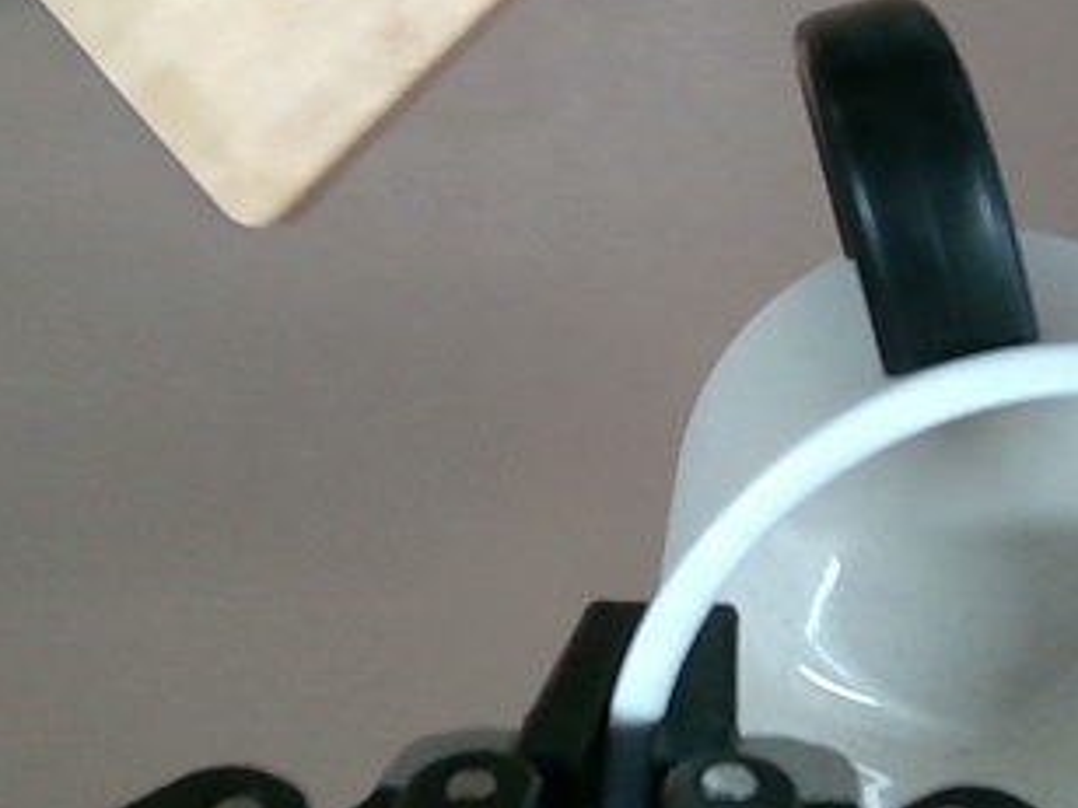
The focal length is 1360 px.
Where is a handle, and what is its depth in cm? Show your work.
Position in the image: (911, 173)
Opposite edges: (866, 0), (960, 355)
Span in pixels = sqrt((960 - 866)**2 + (355 - 0)**2) = 367 px
Actual span ~ 3.7 cm
Distance from the camera = focal length * actual span / span in pixels = 1360 * 3.7 / 367 = 13.7 cm
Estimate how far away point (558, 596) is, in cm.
51.6
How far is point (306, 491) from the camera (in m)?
0.529
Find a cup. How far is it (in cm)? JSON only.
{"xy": [1051, 550], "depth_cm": 19.9}
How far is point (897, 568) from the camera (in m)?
0.205
